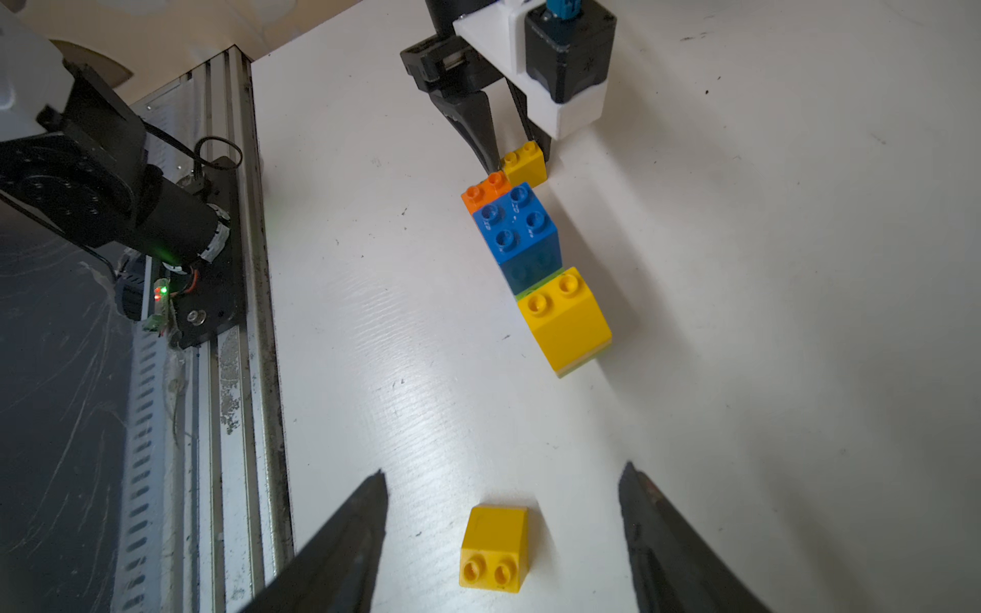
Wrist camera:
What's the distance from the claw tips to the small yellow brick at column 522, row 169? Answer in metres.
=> 0.229 metres
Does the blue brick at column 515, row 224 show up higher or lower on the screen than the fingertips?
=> higher
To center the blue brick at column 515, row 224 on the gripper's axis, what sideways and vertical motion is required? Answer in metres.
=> 0.010 metres right and 0.044 metres up
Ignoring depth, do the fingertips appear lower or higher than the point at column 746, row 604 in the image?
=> higher
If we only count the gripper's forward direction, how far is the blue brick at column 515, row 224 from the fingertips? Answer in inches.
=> 4.1 inches
